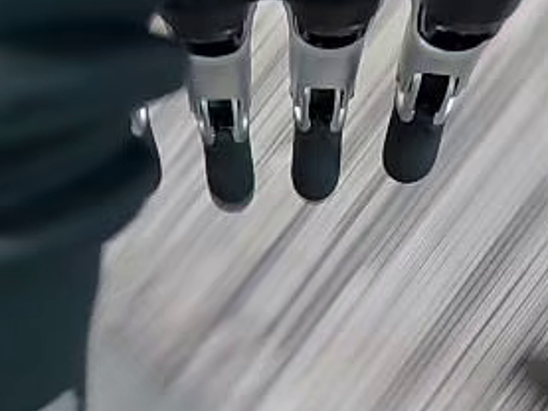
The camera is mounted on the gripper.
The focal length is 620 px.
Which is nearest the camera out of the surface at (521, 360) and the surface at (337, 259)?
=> the surface at (521, 360)
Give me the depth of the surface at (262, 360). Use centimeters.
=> 60.3cm
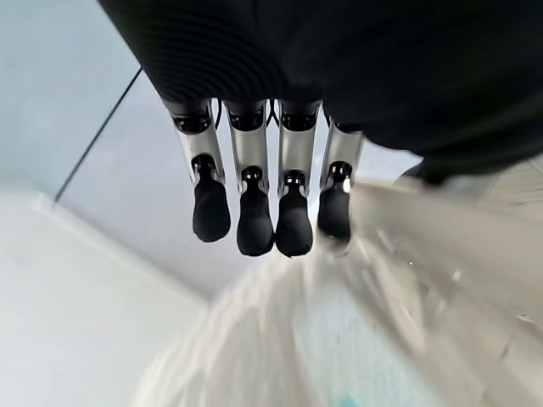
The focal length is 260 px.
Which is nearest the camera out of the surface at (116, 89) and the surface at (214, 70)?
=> the surface at (214, 70)
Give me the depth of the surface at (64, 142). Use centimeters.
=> 49.5cm
